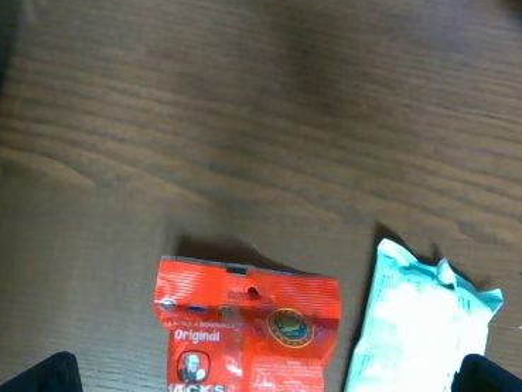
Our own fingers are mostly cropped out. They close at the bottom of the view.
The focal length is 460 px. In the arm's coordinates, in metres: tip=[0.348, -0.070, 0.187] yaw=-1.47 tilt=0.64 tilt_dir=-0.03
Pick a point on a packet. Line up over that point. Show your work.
Packet: pixel (249, 317)
Spot straight below the gripper: (232, 330)
Gap right in the picture ≈ 0.010 m
Gap up in the picture ≈ 0.007 m
Picture right, in the arm's axes = (cos(yaw), sin(yaw)) = (cos(-1.47), sin(-1.47)) = (0.101, -0.995)
Picture up, in the arm's axes = (-sin(yaw), cos(yaw)) = (0.995, 0.101)
Move = gap right × picture right + gap up × picture up = 0.010 × (0.101, -0.995) + 0.007 × (0.995, 0.101) = (0.008, -0.009) m
New position = tip + move = (0.348, -0.070) + (0.008, -0.009) = (0.356, -0.079) m
Distance to move = √(0.008² + (-0.009)²) = 0.012 m
Lined up to begin with (within 0.02 m)? 0.012 < 0.02, so yes
